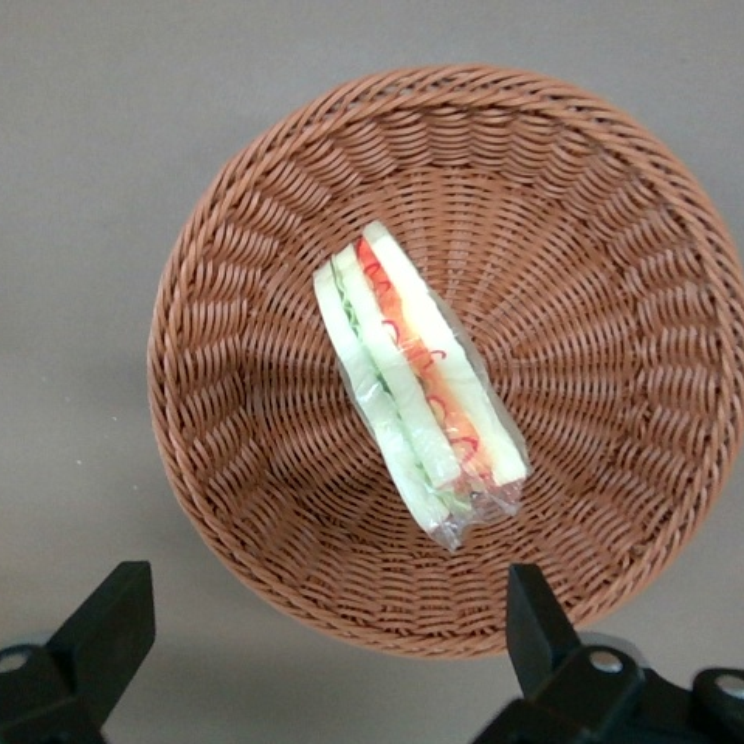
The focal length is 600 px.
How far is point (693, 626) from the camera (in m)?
0.38
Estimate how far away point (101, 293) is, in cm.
33.7
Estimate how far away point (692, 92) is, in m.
0.32
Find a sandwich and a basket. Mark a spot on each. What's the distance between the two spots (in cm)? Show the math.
Sandwich: pixel (417, 382), depth ≈ 24.4 cm
Basket: pixel (623, 234), depth ≈ 30.3 cm
Difference in the image plane ≈ 13.1 cm
Depth difference = 30.3 − 24.4 = 5.9 cm
Total distance = √(difference in the image plane² + depth difference²) = √(13.1² + 5.9²) = 14.4 cm
